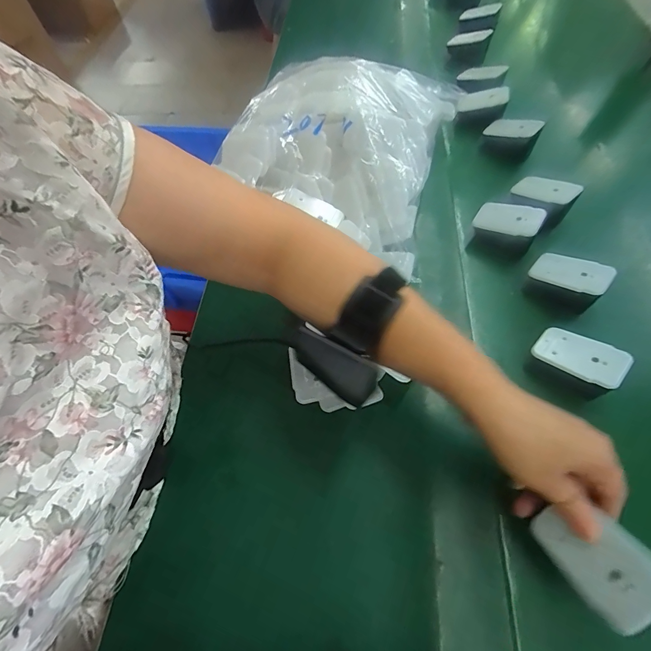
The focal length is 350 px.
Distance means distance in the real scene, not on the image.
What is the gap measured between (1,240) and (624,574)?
0.38 meters

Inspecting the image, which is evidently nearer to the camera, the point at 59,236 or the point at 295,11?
the point at 59,236

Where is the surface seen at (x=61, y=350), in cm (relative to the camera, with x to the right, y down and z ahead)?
(-13.4, 1.3, 17.9)

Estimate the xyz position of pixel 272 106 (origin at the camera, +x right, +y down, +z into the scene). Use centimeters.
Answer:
(-6.0, -24.9, 39.9)

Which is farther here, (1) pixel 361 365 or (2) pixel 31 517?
(1) pixel 361 365

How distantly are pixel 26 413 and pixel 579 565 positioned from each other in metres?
0.33

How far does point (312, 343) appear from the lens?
26.0cm

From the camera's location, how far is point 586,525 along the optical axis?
22.5 centimetres

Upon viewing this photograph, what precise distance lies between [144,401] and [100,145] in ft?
0.47

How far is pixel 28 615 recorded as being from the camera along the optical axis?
167mm

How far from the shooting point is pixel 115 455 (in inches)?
7.91

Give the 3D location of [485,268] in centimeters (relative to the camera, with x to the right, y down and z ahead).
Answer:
(18.9, -6.7, 41.4)

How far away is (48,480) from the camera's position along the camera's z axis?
0.584 ft

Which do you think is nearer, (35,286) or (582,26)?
(35,286)

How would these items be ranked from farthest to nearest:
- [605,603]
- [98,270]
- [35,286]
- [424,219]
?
[424,219] > [605,603] > [98,270] > [35,286]

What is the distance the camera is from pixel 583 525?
0.740 feet

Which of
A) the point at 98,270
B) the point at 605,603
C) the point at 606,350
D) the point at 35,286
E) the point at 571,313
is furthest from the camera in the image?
the point at 571,313

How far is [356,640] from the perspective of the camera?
0.832ft

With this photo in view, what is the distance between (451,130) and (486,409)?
46.9cm

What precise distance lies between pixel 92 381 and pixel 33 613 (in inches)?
4.38

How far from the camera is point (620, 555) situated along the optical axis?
0.702ft

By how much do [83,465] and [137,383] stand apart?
0.05m

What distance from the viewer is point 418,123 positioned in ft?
1.37
